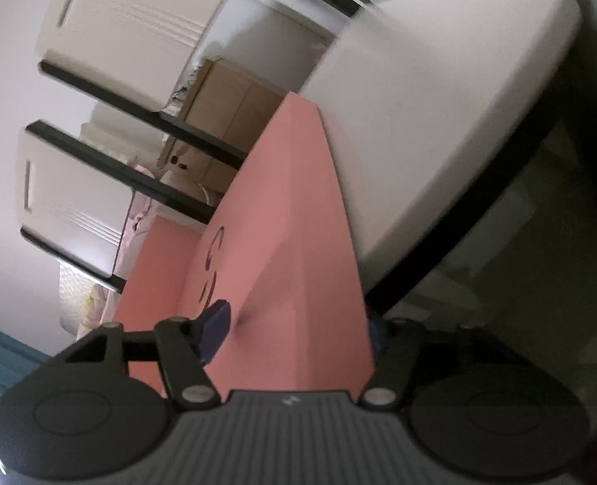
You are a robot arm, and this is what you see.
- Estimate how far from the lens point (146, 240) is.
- 0.472 m
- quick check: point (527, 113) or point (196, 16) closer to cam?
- point (527, 113)
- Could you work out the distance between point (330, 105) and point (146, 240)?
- 0.366 m
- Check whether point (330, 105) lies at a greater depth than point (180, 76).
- no
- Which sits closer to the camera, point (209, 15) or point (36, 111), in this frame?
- point (209, 15)
